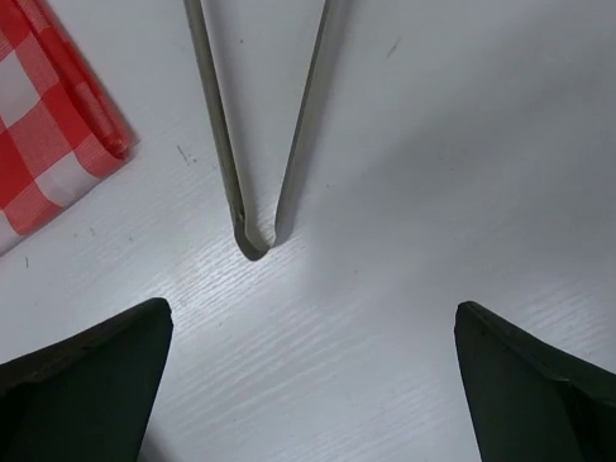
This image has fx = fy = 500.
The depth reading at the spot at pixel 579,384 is 3.2 inches.
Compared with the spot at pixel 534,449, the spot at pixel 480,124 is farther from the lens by 6.2 inches.
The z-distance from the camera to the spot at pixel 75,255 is 11.4 inches.
